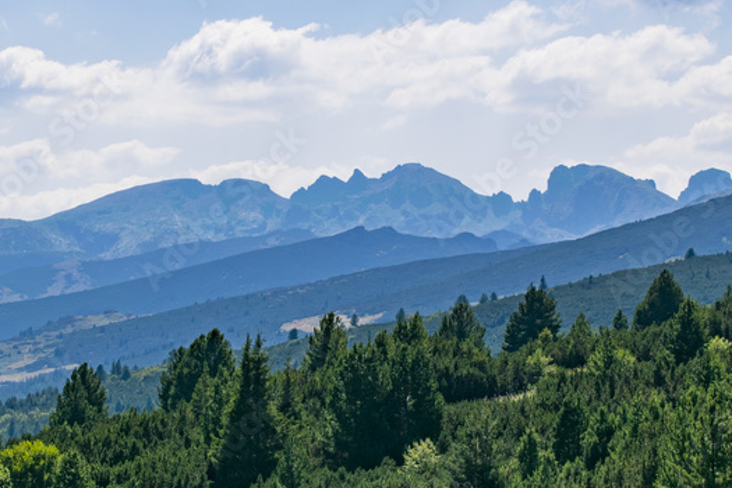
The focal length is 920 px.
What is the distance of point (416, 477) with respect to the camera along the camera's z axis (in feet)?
262

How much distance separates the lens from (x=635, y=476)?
190ft

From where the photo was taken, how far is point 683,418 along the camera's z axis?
5460cm

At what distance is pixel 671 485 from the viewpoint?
165ft

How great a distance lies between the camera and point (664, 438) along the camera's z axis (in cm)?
5973

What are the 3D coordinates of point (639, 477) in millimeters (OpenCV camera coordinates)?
(16799, 14320, 57813)

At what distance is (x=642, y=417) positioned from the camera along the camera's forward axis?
7194 centimetres

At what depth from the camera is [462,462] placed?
6878 cm

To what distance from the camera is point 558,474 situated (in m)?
66.7

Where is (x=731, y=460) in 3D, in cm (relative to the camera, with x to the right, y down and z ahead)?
(1769, 1046, 4556)

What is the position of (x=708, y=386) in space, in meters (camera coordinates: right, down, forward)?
(26.87, 11.14, 73.44)

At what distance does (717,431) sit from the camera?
1813 inches
